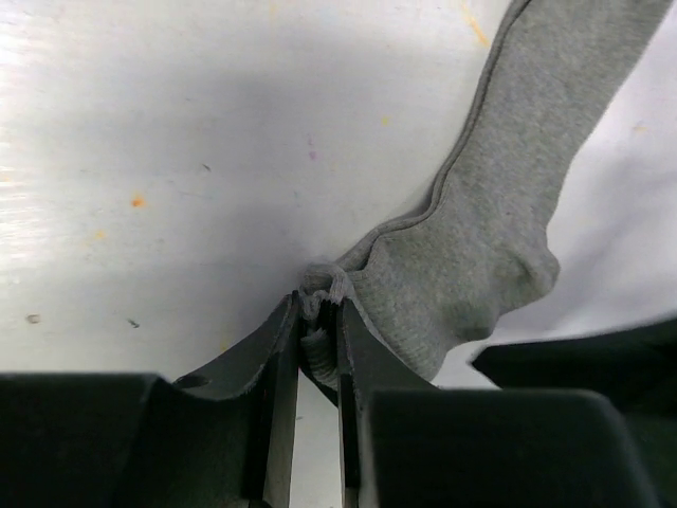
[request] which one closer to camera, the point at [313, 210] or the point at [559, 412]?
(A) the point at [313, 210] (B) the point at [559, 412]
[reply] (B) the point at [559, 412]
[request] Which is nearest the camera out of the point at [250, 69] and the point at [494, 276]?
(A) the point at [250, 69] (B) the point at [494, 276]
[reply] (A) the point at [250, 69]
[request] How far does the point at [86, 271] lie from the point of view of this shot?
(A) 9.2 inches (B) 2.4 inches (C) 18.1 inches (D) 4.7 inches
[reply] (D) 4.7 inches
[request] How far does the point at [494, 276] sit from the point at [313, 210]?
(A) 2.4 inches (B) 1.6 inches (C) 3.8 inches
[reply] (C) 3.8 inches
